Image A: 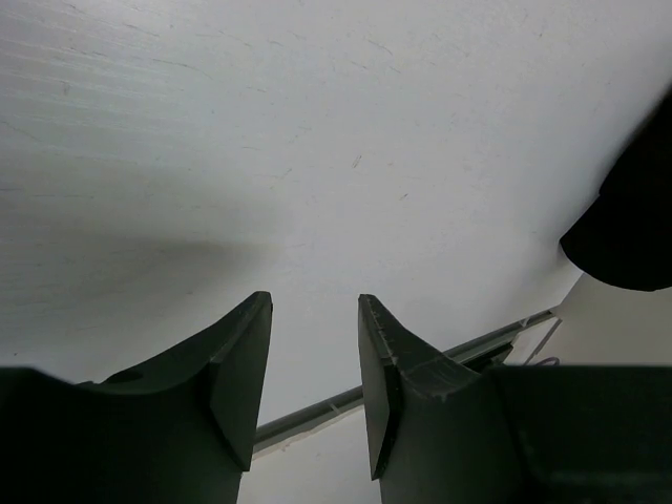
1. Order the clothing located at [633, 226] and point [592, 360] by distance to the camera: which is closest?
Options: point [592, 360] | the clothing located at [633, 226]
the clothing located at [633, 226]
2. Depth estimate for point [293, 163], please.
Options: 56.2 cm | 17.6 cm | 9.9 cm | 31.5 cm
17.6 cm
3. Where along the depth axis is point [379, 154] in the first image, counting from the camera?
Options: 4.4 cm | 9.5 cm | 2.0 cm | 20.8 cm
20.8 cm
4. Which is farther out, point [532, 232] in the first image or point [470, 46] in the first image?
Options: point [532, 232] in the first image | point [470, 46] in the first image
point [532, 232] in the first image
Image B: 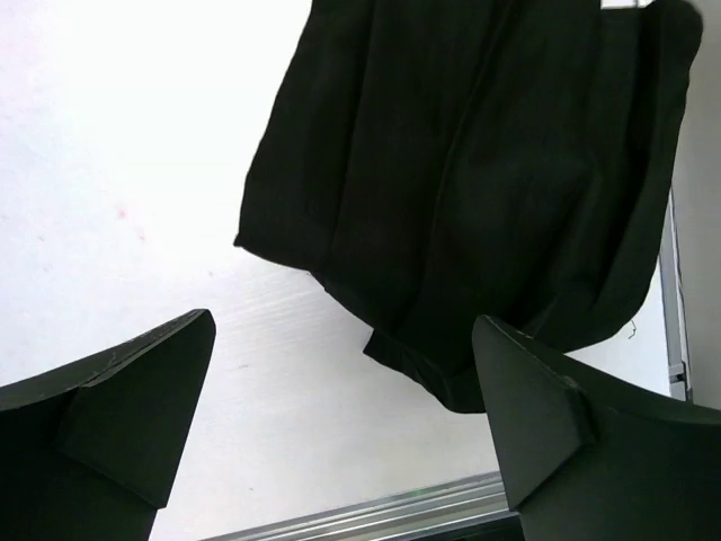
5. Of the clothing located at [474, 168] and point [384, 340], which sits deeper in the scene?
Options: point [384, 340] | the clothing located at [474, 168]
point [384, 340]
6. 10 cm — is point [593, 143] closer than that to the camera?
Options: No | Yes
No
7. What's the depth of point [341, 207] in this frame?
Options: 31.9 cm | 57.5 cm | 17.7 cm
31.9 cm
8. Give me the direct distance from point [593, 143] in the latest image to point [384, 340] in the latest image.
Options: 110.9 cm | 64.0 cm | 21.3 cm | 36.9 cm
21.3 cm
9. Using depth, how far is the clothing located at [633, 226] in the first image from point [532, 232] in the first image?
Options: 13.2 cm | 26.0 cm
13.2 cm
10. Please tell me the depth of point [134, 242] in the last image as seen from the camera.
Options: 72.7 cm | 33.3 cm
33.3 cm
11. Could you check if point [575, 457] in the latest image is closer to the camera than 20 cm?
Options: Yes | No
Yes
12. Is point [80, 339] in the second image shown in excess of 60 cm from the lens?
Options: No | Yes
No
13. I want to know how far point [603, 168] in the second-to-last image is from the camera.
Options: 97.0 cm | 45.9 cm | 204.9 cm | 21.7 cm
45.9 cm
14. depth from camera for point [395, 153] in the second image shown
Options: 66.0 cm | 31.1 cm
31.1 cm
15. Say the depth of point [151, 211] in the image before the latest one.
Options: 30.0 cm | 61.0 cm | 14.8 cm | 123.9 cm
14.8 cm
